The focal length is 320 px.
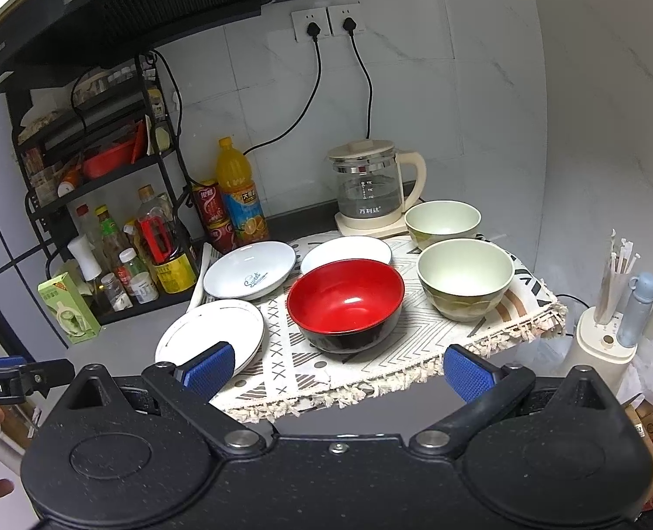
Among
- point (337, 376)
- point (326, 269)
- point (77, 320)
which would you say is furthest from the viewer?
point (77, 320)

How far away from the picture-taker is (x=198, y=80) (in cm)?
63.8

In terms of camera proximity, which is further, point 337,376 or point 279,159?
point 279,159

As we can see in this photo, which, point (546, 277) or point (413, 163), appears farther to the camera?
point (546, 277)

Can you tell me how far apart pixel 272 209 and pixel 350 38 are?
0.493 meters

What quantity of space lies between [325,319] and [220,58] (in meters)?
0.634

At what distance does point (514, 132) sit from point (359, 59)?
56.4 cm

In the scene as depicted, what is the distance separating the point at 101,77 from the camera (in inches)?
19.20

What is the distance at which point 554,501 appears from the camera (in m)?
0.031

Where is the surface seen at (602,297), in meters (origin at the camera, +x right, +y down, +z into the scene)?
(0.713, 0.084, 0.610)

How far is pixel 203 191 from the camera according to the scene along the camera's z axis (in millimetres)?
716

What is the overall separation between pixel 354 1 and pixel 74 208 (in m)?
0.912

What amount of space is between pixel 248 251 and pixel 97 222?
0.422 meters

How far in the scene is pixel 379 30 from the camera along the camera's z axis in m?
0.656

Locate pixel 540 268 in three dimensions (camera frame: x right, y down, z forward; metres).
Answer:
(0.885, 0.014, 1.132)

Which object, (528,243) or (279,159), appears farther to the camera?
(528,243)

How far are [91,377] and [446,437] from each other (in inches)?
3.76

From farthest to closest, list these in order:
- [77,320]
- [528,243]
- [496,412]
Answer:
[528,243] → [77,320] → [496,412]

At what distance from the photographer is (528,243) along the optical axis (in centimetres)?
110.7

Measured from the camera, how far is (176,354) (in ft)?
1.650

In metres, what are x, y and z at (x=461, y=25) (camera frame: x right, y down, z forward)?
(0.371, -0.678, 0.667)

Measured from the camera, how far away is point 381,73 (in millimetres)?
716

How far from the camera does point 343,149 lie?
0.705m
